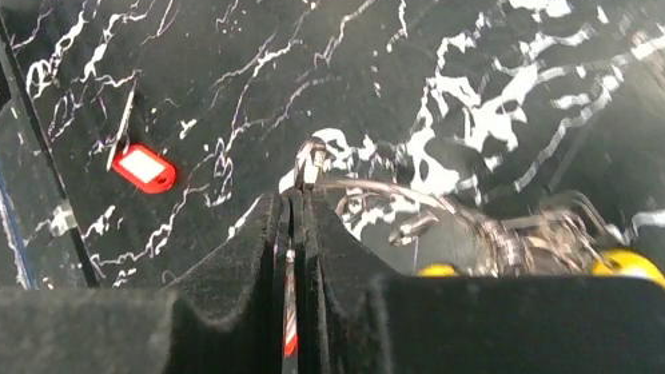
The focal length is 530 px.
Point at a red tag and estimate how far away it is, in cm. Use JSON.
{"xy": [139, 166], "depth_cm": 31.4}
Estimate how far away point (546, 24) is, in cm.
19.8
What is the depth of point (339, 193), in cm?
24.8
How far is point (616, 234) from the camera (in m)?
0.184
